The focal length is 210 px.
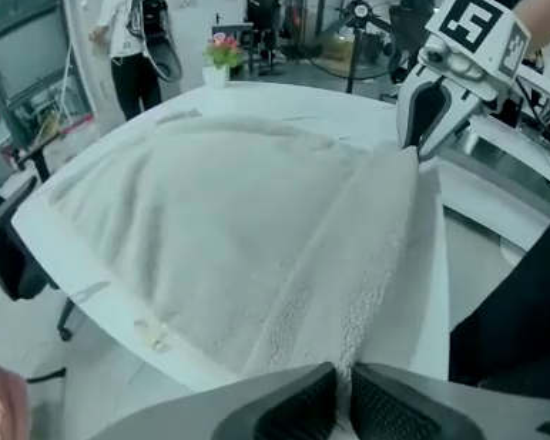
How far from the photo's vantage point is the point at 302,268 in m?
0.146

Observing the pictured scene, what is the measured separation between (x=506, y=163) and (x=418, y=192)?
6.099ft

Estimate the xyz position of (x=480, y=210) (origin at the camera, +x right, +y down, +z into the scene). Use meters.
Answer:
(1.290, -0.124, 0.983)

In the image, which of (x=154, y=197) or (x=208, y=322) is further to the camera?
(x=154, y=197)

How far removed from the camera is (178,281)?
0.168 meters

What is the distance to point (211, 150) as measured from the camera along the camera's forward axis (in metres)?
0.292

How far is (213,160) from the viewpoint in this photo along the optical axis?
0.274 metres

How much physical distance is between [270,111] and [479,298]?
1.257 m

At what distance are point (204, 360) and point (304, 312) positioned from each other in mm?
74

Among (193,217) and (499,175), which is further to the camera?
(499,175)

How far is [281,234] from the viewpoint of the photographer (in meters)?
0.176

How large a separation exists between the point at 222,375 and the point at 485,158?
2.041 m

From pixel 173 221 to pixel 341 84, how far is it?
3.501 m

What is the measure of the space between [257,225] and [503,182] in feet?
6.540

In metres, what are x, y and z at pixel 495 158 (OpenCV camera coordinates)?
(1.652, -0.586, 1.123)

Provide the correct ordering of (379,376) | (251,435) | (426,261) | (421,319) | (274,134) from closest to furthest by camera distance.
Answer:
(251,435)
(379,376)
(421,319)
(426,261)
(274,134)

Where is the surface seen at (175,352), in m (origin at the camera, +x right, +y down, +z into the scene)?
(-0.073, 0.086, 0.132)

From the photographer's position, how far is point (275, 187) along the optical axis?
0.224 m

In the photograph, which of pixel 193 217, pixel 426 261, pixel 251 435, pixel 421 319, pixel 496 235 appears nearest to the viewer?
pixel 251 435

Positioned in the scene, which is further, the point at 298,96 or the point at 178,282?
the point at 298,96

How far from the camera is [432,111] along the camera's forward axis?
0.220m

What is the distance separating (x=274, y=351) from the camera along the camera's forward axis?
117 mm

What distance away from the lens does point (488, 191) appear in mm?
1088
